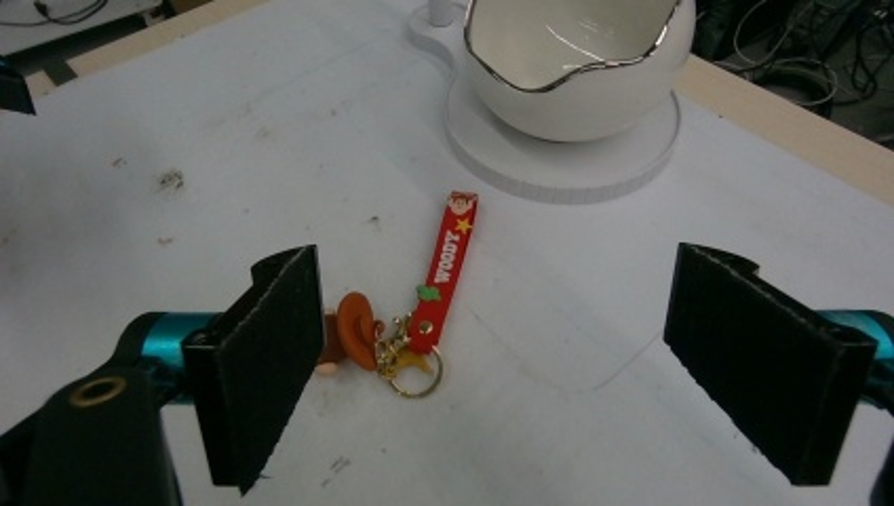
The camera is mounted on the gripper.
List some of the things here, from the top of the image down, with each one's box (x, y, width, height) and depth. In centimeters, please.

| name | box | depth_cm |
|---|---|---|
| white bowl | [464, 0, 232, 141] | 33.1 |
| white round stand | [409, 4, 272, 201] | 29.5 |
| black cable | [850, 17, 44, 84] | 123.3 |
| red keychain | [318, 192, 161, 206] | 22.1 |

